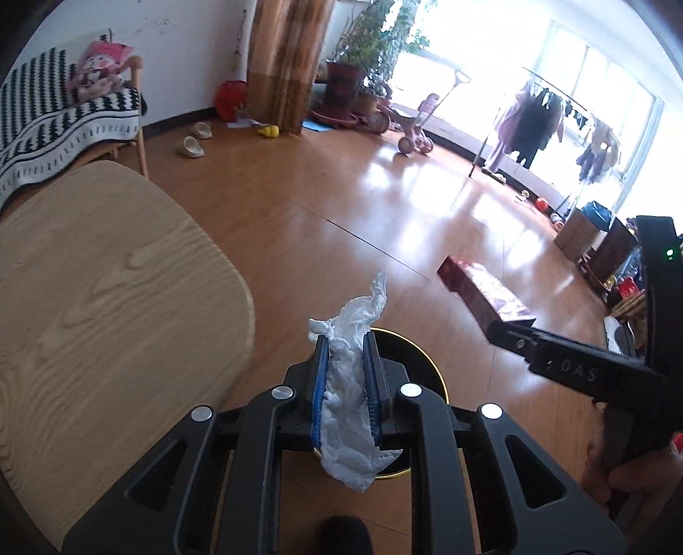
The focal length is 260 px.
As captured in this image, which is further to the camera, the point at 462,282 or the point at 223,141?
the point at 223,141

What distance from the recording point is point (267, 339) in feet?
2.07

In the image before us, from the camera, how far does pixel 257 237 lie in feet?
2.86

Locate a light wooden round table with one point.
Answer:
(107, 299)

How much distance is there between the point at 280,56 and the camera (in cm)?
128.8

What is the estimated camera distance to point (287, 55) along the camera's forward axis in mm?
1255

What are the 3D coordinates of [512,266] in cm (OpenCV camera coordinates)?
(91.4, -5.5, 119.9)

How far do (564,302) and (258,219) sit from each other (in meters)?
1.71

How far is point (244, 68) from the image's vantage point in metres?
1.60

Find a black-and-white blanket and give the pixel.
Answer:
[56, 120]

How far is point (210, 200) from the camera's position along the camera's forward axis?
0.95 m

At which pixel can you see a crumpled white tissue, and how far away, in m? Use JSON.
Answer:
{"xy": [348, 384], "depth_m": 0.113}

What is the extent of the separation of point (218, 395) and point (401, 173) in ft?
5.62

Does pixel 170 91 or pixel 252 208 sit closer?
pixel 252 208

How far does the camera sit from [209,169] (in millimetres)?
1123

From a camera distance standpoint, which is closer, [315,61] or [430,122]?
[315,61]

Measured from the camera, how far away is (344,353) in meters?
0.12

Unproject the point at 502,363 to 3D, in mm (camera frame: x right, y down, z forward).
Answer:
(554, 298, 749)

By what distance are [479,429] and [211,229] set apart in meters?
0.95

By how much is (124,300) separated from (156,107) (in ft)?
6.57
